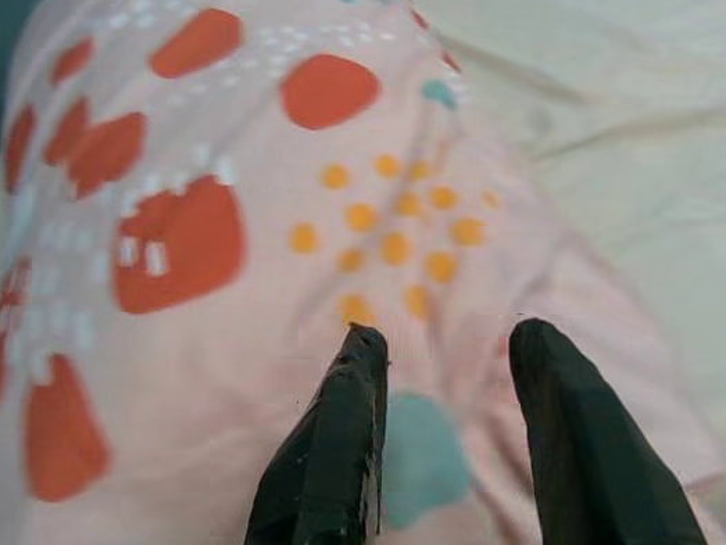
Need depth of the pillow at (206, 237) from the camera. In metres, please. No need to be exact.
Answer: ~0.25 m
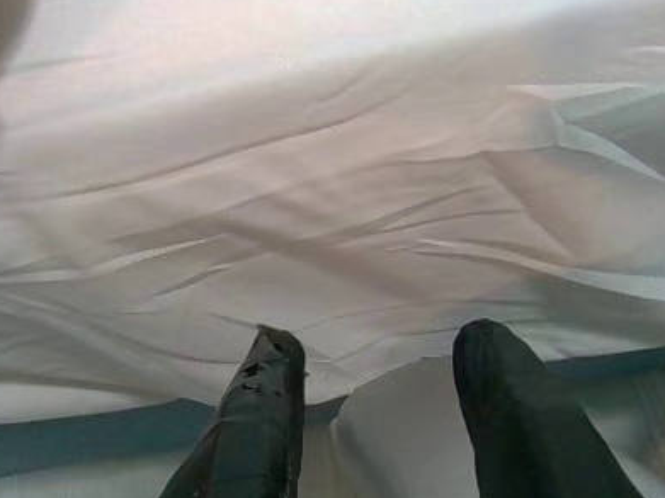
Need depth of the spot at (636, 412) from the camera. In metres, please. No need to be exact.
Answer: ~0.55 m
